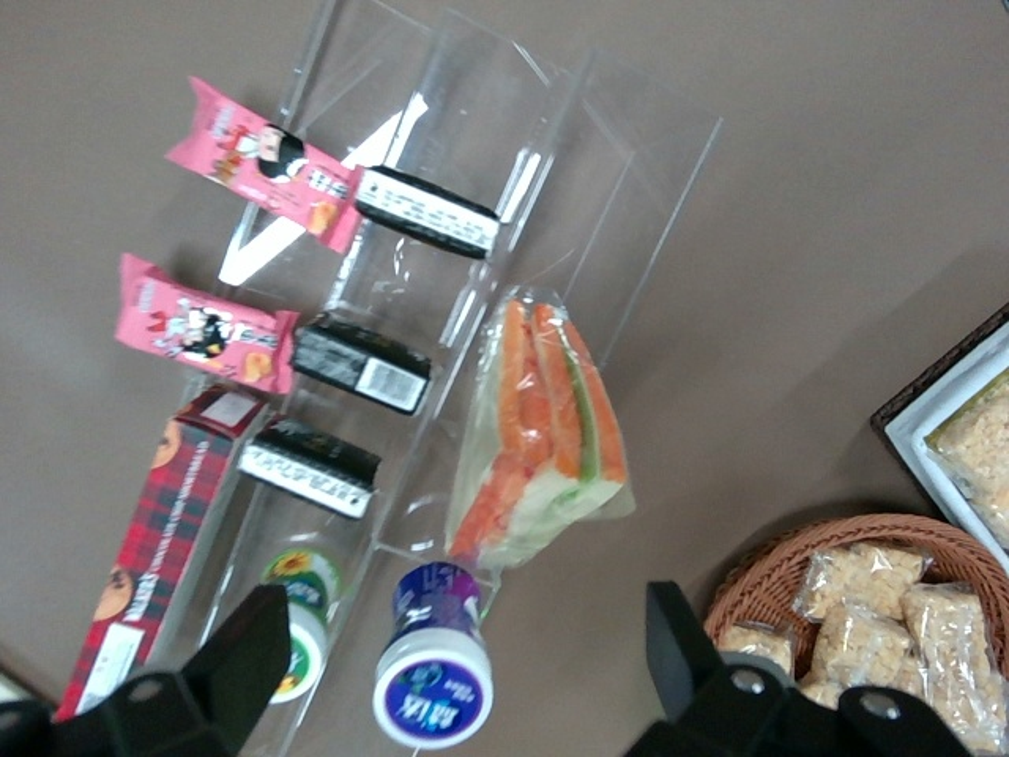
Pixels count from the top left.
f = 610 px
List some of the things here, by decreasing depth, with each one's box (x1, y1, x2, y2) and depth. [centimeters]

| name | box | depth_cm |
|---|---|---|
| wrapped rice cracker | [795, 541, 930, 621] | 51.1 |
| wrapped rice cracker | [717, 621, 793, 677] | 51.1 |
| wrapped rice cracker | [902, 584, 1009, 754] | 50.2 |
| wrapped rice cracker | [889, 654, 927, 699] | 50.2 |
| wrapped rice cracker | [809, 604, 913, 688] | 49.2 |
| brown wicker basket | [705, 514, 1009, 678] | 48.6 |
| clear plastic display rack | [175, 0, 720, 757] | 45.3 |
| pink snack package | [115, 254, 298, 393] | 39.8 |
| red plaid cookie box | [57, 386, 266, 719] | 36.8 |
| pink snack package | [166, 77, 363, 252] | 36.6 |
| black candy package | [238, 415, 380, 519] | 34.3 |
| black candy package | [292, 314, 430, 415] | 32.7 |
| wrapped sandwich | [446, 295, 627, 569] | 23.7 |

